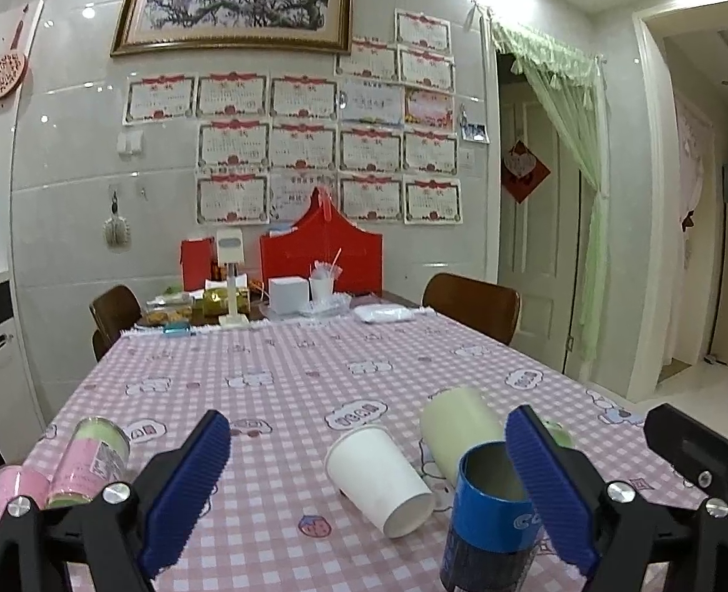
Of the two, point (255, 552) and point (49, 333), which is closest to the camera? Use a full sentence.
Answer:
Of point (255, 552) and point (49, 333), the shallower in depth is point (255, 552).
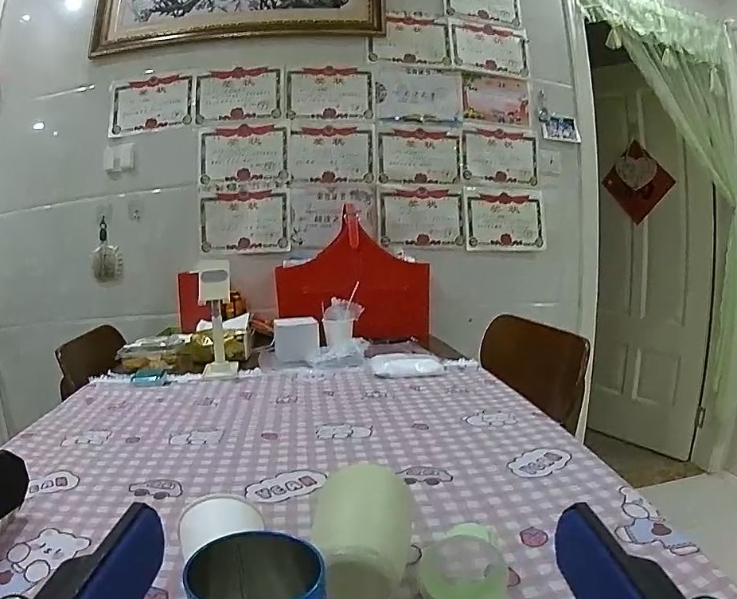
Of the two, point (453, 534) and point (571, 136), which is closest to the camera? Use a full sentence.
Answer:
Of point (453, 534) and point (571, 136), the shallower in depth is point (453, 534).
